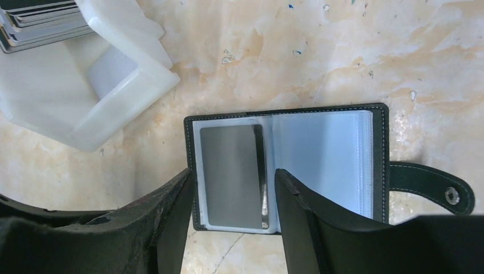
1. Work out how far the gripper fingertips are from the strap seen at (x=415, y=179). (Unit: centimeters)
12.4 centimeters
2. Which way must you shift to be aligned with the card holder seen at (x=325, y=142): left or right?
right
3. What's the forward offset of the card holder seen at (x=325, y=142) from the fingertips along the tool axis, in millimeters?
35 millimeters
